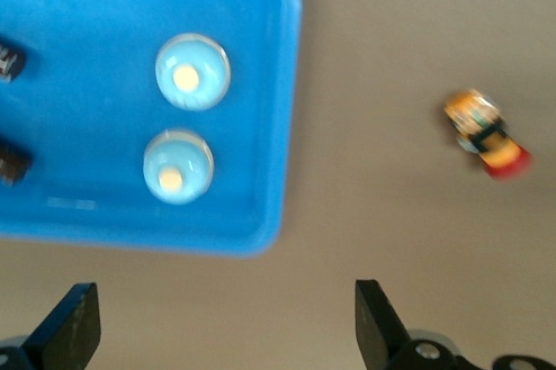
Q: Lateral offset direction of the blue tray seen at (91, 11) relative to the TCP: left or right?
A: left
Q: How far ahead of your fingertips is the blue tray seen at (91, 11), counting only the way the gripper faces, in centimetres?
A: ~23.7 centimetres
Q: What is the up/down distance the TCP must travel in the tool frame to align with the blue tray seen at (91, 11), in centimetres?
A: up: 13.9 centimetres
